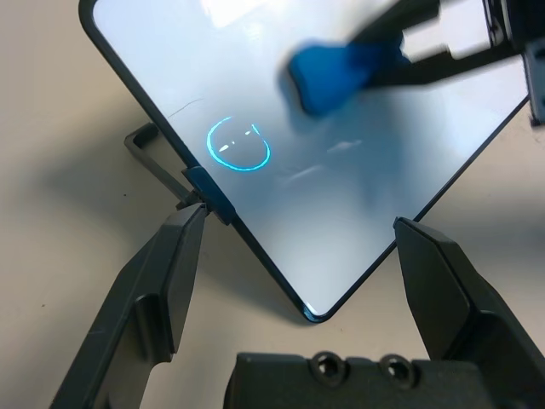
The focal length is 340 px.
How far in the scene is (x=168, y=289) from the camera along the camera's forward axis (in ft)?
0.261

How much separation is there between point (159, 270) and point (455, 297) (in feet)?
0.244

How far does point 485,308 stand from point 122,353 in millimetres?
80

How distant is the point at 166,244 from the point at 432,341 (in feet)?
0.257

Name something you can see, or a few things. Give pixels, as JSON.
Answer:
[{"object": "thin blue ring", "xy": [238, 144]}, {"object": "little black knob", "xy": [146, 136]}]

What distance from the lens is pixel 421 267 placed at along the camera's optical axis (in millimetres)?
102

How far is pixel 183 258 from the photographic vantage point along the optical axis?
0.095 metres

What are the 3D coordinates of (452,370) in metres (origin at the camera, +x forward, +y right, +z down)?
(0.061, 0.033, 0.030)

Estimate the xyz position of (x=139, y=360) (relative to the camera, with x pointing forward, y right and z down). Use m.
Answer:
(0.077, -0.031, 0.035)

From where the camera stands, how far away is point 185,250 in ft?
0.313

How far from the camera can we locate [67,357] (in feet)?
0.567

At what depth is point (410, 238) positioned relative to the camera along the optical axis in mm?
112

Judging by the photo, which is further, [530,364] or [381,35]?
[381,35]

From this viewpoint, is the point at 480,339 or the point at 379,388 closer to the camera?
the point at 379,388

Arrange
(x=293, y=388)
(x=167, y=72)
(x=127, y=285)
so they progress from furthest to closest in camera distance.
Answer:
1. (x=167, y=72)
2. (x=127, y=285)
3. (x=293, y=388)

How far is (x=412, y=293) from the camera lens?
0.352 feet

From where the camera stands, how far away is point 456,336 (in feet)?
0.270

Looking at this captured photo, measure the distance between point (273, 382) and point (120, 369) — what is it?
0.032m
